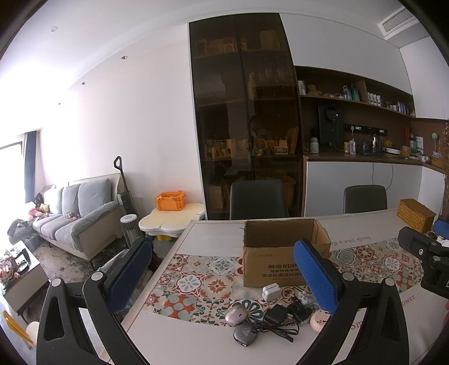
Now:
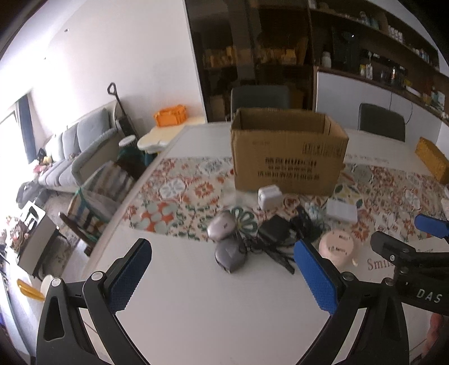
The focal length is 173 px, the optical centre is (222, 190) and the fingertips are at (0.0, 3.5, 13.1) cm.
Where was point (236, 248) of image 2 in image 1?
[249, 329]
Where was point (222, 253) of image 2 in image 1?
[239, 333]
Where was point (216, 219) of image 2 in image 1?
[232, 311]
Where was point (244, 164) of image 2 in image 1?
[252, 270]
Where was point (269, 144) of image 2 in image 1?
[271, 256]
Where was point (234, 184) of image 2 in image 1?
[243, 282]
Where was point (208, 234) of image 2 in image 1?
[226, 321]
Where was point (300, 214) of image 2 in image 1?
[295, 302]
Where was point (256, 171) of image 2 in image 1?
[261, 273]
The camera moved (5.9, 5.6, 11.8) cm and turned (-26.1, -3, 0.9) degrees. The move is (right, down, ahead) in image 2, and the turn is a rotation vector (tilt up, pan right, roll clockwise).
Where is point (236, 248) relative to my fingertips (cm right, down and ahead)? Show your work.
Same point in image 1: (249, 329)
Lens distortion: too large to triangulate
Depth by eye ≈ 26.7 cm
Right of the camera ≈ 2.2 cm
Down from the camera ≈ 9.3 cm
Offset = (right, down, depth) − fingertips = (2.2, 9.3, 26.7) − (0.0, 3.5, 13.1) = (2.2, 5.8, 13.6) cm
Is that point where the fingertips would close? no
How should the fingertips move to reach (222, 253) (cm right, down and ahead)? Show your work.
Same point in image 1: (239, 333)
Lens distortion: too large to triangulate
Depth by eye ≈ 26.5 cm
Right of the camera ≈ 0.0 cm
Down from the camera ≈ 10.1 cm
Offset = (right, down, depth) − fingertips = (0.0, 10.1, 26.5) − (0.0, 3.5, 13.1) = (0.0, 6.6, 13.4) cm
Is that point where the fingertips would close? no
